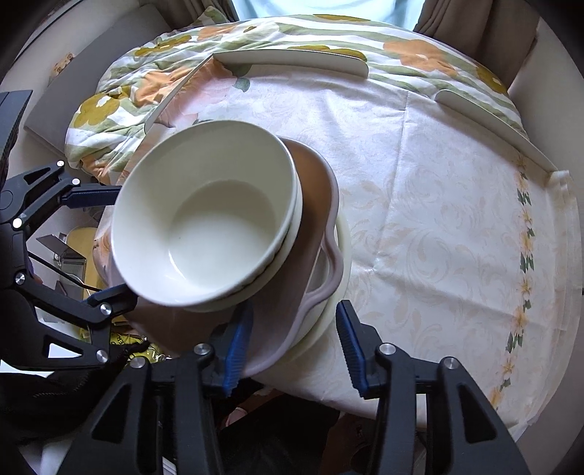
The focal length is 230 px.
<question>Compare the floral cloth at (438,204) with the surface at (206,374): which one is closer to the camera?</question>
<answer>The surface at (206,374)</answer>
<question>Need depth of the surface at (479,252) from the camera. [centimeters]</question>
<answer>16.1cm</answer>
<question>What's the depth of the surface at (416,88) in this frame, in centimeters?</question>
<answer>20.6cm</answer>
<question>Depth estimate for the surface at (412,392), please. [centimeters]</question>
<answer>5.2cm</answer>
